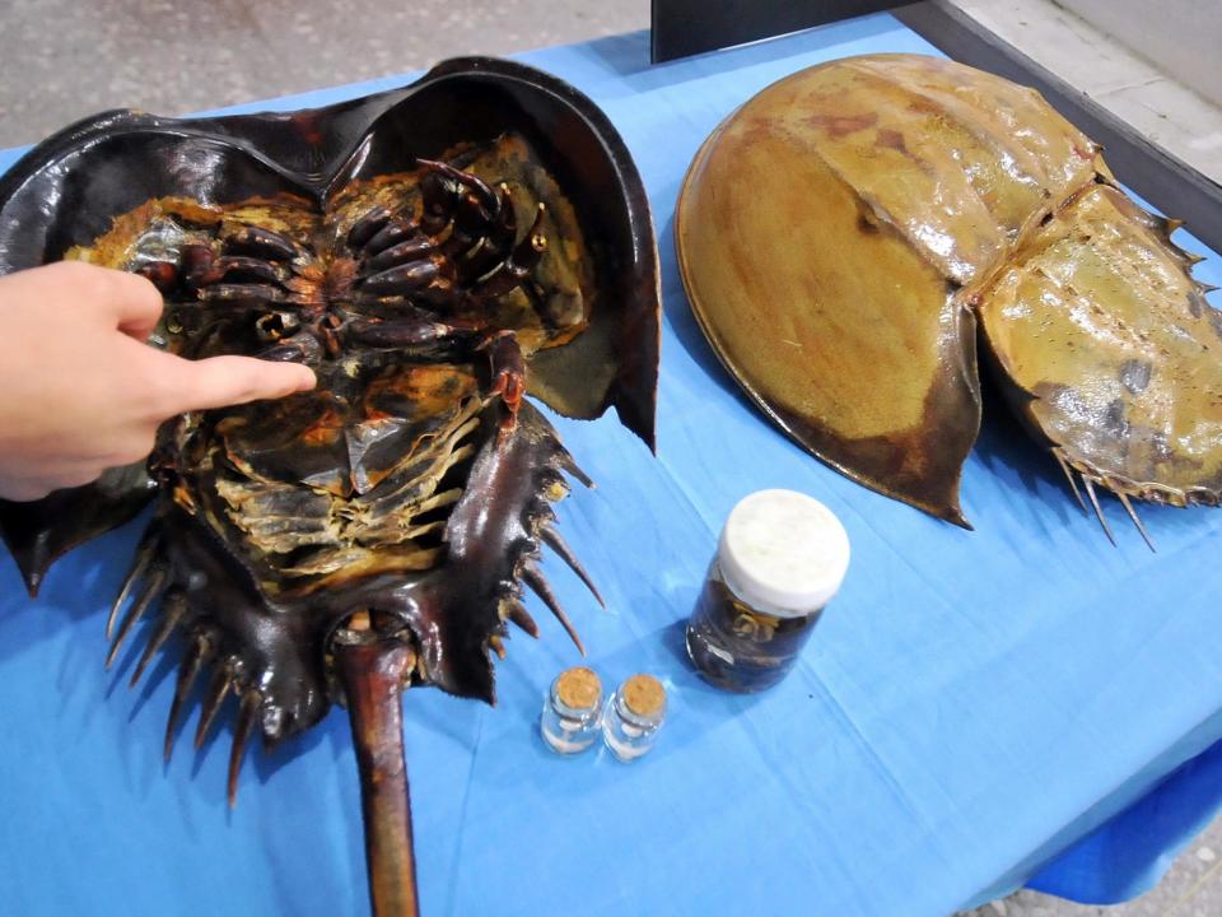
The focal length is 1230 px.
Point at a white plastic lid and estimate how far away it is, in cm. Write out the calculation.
Location: (783, 552)
Edge pixels: (726, 521), (840, 582)
Span in the image = sqrt((840 - 726)**2 + (582 - 521)**2) = 129 px
Real span ~ 5.4 cm
Depth = focal length * real span / span in the image = 1230 * 5.4 / 129 = 51.5 cm
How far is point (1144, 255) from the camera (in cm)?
67.7
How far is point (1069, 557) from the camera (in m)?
0.653
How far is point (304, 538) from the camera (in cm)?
50.2
